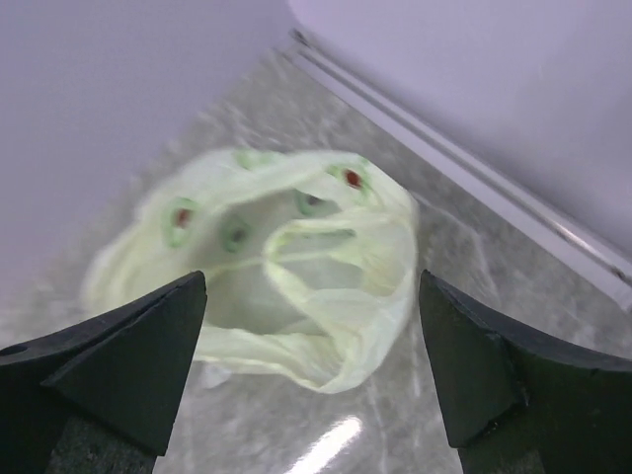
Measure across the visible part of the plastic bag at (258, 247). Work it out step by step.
Physical span ≈ 21.6 cm
Edges: (230, 370), (280, 153)
Span in the image = √((280 − 230)² + (370 − 153)²) = 223 px
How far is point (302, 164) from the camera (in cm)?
35.7
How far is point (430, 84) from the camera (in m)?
0.468
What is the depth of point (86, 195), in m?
0.648
